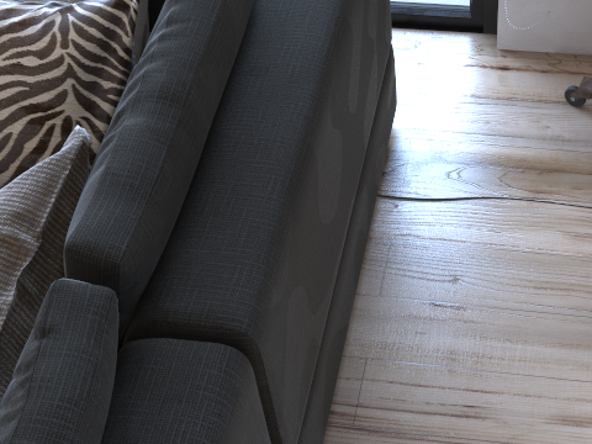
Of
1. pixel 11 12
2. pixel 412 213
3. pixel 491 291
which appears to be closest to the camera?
pixel 11 12

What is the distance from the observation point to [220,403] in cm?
126

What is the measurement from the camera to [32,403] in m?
1.15

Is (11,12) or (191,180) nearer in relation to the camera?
(191,180)

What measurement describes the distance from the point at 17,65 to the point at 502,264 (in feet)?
3.13

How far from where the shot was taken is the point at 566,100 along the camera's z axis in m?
2.32

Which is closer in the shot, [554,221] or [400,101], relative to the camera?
[554,221]

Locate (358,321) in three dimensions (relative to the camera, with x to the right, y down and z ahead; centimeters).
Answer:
(12, 18, 201)

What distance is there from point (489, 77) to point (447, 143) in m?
0.23

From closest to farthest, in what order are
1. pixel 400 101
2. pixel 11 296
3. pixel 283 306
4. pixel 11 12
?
pixel 11 296
pixel 283 306
pixel 11 12
pixel 400 101

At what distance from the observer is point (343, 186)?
5.85 feet

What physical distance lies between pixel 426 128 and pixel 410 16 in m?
0.35

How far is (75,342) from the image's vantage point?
120cm

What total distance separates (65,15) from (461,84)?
1028mm

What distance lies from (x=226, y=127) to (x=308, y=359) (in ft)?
1.20

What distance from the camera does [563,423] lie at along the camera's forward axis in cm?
182

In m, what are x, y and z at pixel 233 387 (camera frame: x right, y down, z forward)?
(-0.07, 0.19, 1.28)

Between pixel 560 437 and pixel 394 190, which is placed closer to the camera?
pixel 560 437

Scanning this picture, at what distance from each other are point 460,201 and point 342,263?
430 mm

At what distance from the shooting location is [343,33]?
1.69 meters

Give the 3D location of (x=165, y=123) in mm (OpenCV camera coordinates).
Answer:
(-164, -124, 1413)

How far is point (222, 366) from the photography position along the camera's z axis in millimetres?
1284

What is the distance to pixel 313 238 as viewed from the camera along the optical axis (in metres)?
1.59
